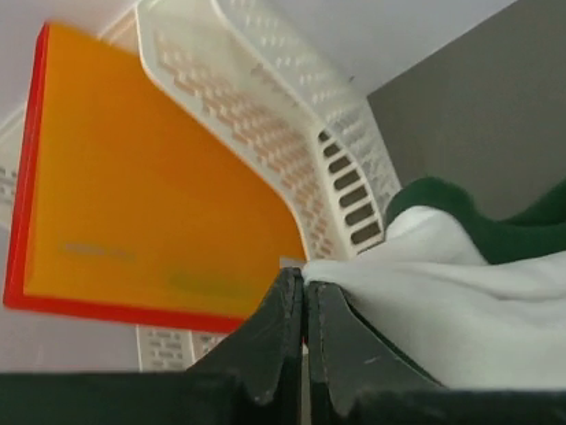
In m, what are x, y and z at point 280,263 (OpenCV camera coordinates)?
(-0.002, 0.049, 0.512)

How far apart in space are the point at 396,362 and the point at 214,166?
0.439m

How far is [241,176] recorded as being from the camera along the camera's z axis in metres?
0.531

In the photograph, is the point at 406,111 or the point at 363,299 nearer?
the point at 363,299

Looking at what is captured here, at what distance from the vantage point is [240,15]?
42.8 centimetres

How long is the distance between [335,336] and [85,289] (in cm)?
31.9

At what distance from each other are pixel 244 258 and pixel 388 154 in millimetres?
213

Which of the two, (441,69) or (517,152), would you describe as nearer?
(517,152)

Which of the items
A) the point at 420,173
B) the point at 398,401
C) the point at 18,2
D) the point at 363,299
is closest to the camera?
the point at 398,401

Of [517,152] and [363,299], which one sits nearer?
[363,299]

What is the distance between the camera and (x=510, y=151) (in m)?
0.509

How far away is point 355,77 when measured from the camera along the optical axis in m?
0.607

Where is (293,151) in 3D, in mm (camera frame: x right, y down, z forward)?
(13, -68, 597)

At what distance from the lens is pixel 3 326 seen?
529 mm

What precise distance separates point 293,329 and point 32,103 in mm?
399

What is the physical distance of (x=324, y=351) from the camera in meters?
0.087

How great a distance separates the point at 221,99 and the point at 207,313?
0.199 metres

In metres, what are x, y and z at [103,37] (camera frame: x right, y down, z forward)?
(-0.162, -0.158, 0.487)

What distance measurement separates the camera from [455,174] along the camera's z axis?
0.537m

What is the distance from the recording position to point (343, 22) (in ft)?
1.751

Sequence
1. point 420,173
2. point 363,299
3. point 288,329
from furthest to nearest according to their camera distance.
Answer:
1. point 420,173
2. point 363,299
3. point 288,329

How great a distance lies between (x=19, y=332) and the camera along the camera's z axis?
540 millimetres

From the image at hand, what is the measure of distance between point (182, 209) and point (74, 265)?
11.3 cm
